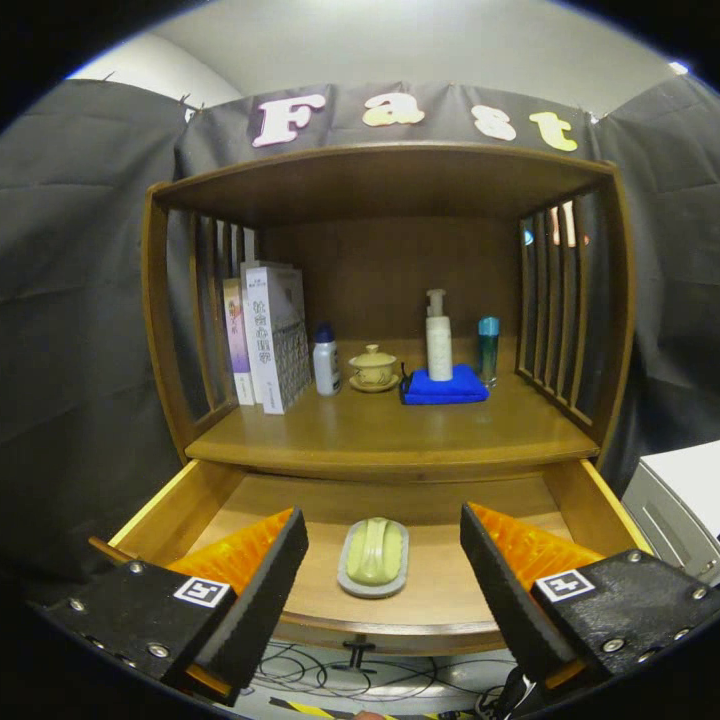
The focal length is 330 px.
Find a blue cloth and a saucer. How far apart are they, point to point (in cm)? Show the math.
Blue cloth: pixel (464, 388), depth ≈ 51.0 cm
Saucer: pixel (366, 388), depth ≈ 55.4 cm
Difference in the image plane ≈ 15.7 cm
Depth difference = 55.4 − 51.0 = 4.4 cm
Total distance = √(difference in the image plane² + depth difference²) = √(15.7² + 4.4²) = 16.3 cm
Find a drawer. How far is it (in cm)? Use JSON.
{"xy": [544, 486], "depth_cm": 41.4}
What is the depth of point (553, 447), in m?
0.341
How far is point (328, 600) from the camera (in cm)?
25.8
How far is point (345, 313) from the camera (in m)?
0.641
